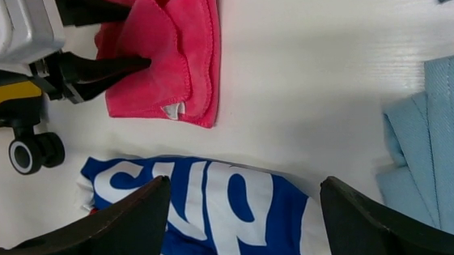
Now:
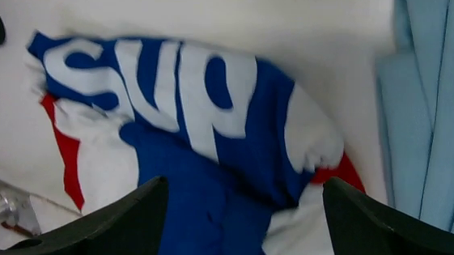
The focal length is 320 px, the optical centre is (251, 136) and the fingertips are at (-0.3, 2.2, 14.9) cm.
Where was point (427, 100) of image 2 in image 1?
[429, 210]
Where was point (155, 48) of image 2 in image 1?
[186, 167]
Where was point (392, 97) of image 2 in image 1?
[396, 207]
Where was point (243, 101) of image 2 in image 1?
[262, 213]
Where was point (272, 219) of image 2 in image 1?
out of view
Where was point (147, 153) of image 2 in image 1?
out of view
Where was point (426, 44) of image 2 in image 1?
[418, 161]
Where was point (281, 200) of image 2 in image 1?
out of view
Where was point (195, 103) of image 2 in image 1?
[220, 215]
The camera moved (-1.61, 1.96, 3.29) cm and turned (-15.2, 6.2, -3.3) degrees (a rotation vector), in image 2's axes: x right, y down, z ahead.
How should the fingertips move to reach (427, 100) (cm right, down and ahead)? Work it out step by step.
Same point in image 1: (429, 210)
Lens distortion: small
Corrected for the turn = (429, 210) rotated by (15.2, -6.2, 3.3) degrees = (380, 131)
Shift in x = 380 − 427 = -47 px
Pixels from centre = 380 − 251 = 129 px
Depth = (focal length × move right − pixels from centre × move ahead) ÷ shift = (320 × (-1.61) − 129 × 3.29) ÷ (-47) = (-515.2 − 424.41) ÷ (-47) = -939.61 ÷ (-47) = 20.0 cm
Right of the camera ≈ 11.2 cm
Down from the camera ≈ -2.2 cm
From the fingertips = (right, down, depth) − fingertips = (11.2, -2.2, 20.0) − (-0.3, 2.2, 14.9) = (11.5, -4.4, 5.1) cm
Between the fingers? no
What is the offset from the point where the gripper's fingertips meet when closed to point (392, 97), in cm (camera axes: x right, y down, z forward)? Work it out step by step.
Same point in image 1: (396, 207)
Lens distortion: small
Corrected for the turn = (396, 207) rotated by (15.2, -6.2, 3.3) degrees = (351, 127)
Shift in x = 351 − 392 = -41 px
Pixels from centre = 351 − 251 = 100 px
Depth = (focal length × move right − pixels from centre × move ahead) ÷ shift = (320 × (-1.61) − 100 × 3.29) ÷ (-41) = (-515.2 − 329) ÷ (-41) = -844.2 ÷ (-41) = 20.6 cm
Right of the camera = (x − centre x) × depth ÷ focal length = (392 − 251) × 20.6 ÷ 320 = 9.1 cm
Down from the camera = (y − centre y) × depth ÷ focal length = (97 − 136) × 20.6 ÷ 320 = -2.5 cm
From the fingertips = (right, down, depth) − fingertips = (9.1, -2.5, 20.6) − (-0.3, 2.2, 14.9) = (9.4, -4.7, 5.7) cm
Between the fingers? no
